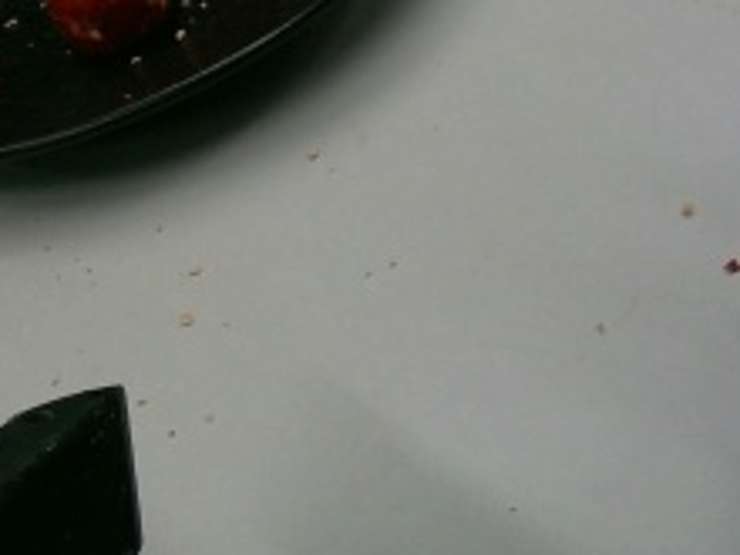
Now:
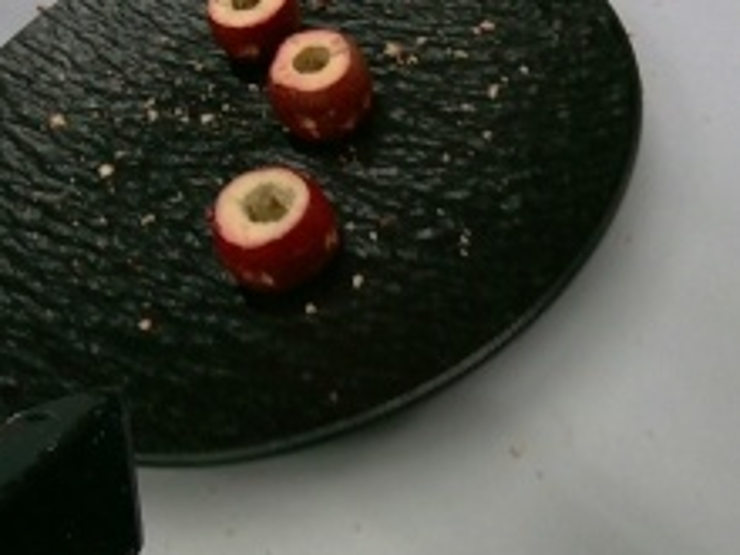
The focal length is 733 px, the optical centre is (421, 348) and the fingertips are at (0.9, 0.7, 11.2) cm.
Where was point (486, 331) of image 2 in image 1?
[284, 16]
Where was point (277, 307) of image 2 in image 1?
[106, 63]
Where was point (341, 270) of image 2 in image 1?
[167, 30]
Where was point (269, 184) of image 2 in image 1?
out of view
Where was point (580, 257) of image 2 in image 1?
out of view
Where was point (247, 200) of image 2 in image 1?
out of view
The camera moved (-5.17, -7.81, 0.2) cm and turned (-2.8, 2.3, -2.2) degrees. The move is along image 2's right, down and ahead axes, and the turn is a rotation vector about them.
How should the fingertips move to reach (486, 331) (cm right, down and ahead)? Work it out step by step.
In image 1: (284, 16)
Lens distortion: small
With the camera's turn undone = (284, 16) rotated by (2.8, -2.3, 2.2) degrees = (264, -37)
Parallax in y = -37 - 331 = -368 px
Pixels from centre = -37 - 348 = -385 px
Depth = (focal length * move down - pixels from centre * move ahead) / parallax = (733 * (-7.81) - (-385) * 0.2) / (-368) = (-5724.73 - (-77)) / (-368) = -5647.73 / (-368) = 15.3 cm
Right of the camera = (x - centre x) * depth / focal length = (486 - 421) * 15.3 / 733 = 1.4 cm
Down from the camera = (y - centre y) * depth / focal length = (331 - 348) * 15.3 / 733 = -0.4 cm
Offset = (right, down, depth) - fingertips = (1.4, -0.4, 15.3) - (0.9, 0.7, 11.2) = (0.5, -1.1, 4.1) cm
Between the fingers? no
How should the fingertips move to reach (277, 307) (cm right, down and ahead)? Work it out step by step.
In image 1: (106, 63)
Lens distortion: small
With the camera's turn undone = (106, 63) rotated by (2.8, -2.3, 2.2) degrees = (76, 2)
Parallax in y = 2 - 307 = -305 px
Pixels from centre = 2 - 348 = -346 px
Depth = (focal length * move down - pixels from centre * move ahead) / parallax = (733 * (-7.81) - (-346) * 0.2) / (-305) = (-5724.73 - (-69.2)) / (-305) = -5655.53 / (-305) = 18.5 cm
Right of the camera = (x - centre x) * depth / focal length = (277 - 421) * 18.5 / 733 = -3.6 cm
Down from the camera = (y - centre y) * depth / focal length = (307 - 348) * 18.5 / 733 = -1.0 cm
Offset = (right, down, depth) - fingertips = (-3.6, -1.0, 18.5) - (0.9, 0.7, 11.2) = (-4.5, -1.7, 7.3) cm
Between the fingers? no
